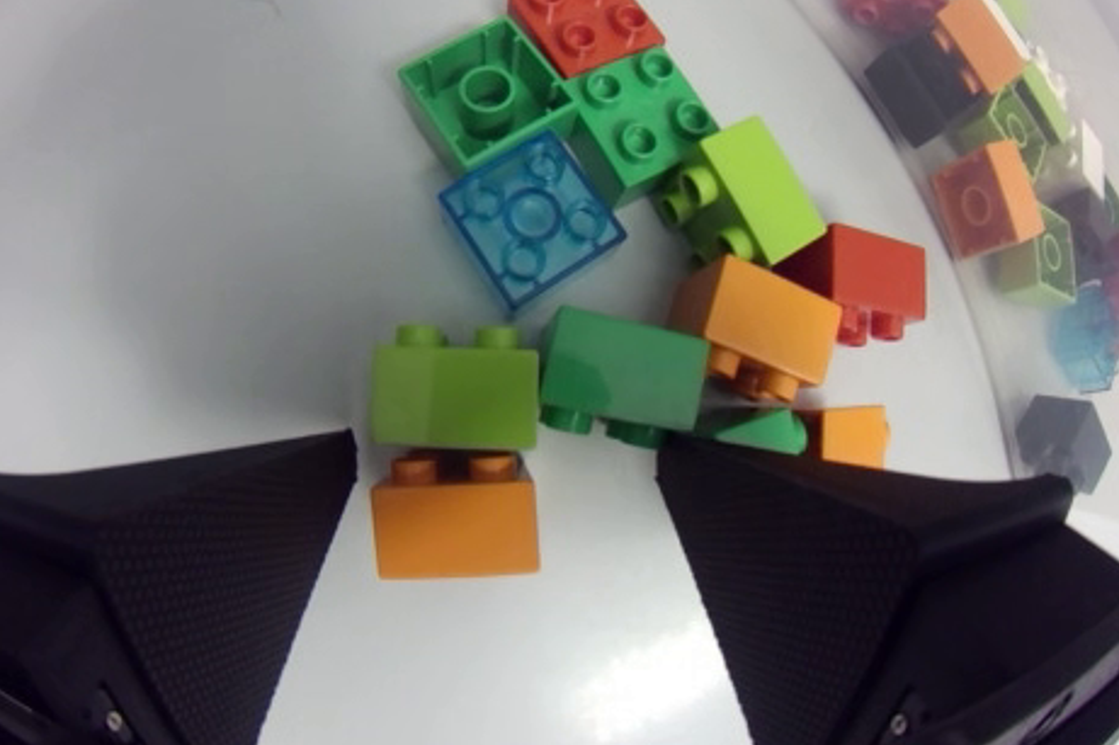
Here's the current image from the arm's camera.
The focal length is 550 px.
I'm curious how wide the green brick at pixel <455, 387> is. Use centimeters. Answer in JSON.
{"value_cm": 2}
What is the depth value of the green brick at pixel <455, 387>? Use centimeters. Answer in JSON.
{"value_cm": 10}
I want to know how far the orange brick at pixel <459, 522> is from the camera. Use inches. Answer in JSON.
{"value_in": 4}
